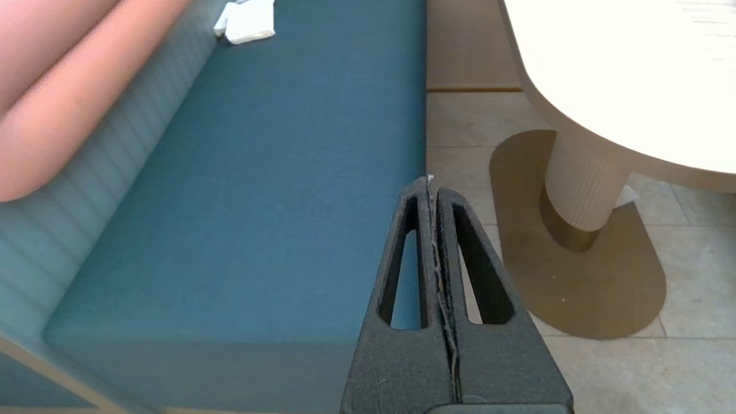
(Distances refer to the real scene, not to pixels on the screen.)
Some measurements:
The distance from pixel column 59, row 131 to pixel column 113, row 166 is 6 in.
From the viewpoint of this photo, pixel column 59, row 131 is 24 in away.
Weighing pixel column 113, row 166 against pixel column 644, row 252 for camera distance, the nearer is pixel column 113, row 166.
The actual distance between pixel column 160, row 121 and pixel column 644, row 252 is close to 49 in.
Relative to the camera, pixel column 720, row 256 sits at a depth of 46 in.
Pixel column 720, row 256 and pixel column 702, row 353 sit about 13 in from each other.
